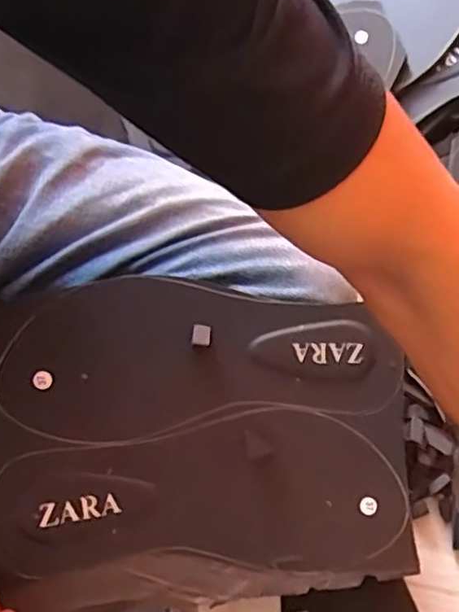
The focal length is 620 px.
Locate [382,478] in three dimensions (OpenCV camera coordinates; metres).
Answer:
(0.098, 0.111, 0.385)

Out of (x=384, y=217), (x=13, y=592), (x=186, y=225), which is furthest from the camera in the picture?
(x=186, y=225)

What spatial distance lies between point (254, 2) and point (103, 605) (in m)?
0.328

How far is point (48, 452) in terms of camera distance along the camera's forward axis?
0.381 m

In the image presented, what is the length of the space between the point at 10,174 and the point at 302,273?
22.4cm

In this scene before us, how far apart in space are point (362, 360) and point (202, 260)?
0.127 meters

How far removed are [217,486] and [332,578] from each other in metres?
0.092

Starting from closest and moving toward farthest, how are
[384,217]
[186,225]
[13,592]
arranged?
[384,217] < [13,592] < [186,225]

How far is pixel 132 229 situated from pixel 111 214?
0.019m

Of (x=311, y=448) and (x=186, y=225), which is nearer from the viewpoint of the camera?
(x=311, y=448)

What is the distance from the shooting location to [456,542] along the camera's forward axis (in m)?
0.457

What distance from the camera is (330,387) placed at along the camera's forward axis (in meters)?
0.395

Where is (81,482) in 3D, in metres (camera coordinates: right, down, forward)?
(-0.087, 0.106, 0.379)

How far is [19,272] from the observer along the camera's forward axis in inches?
18.07

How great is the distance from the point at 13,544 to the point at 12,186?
24.7 cm

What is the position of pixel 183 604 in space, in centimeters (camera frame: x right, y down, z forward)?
(-2.7, 18.1, 37.4)

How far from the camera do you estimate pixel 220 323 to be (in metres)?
0.400

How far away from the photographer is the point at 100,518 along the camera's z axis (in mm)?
377

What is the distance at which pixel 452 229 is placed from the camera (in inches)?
9.84

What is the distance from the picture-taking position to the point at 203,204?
450 millimetres

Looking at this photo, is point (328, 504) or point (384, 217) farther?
point (328, 504)

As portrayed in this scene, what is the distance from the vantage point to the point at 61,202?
468 millimetres

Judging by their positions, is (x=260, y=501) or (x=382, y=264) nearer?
(x=382, y=264)
